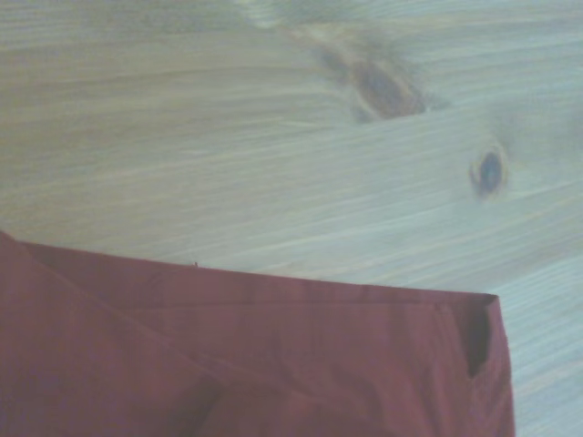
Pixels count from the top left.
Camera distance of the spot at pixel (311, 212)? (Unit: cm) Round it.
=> 22cm
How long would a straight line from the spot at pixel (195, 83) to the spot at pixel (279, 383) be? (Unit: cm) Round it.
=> 11cm
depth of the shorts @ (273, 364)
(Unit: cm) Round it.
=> 20cm
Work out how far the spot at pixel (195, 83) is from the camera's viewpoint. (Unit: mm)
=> 206mm
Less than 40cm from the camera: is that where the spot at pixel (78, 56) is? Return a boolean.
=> True
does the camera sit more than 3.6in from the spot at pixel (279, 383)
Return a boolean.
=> True
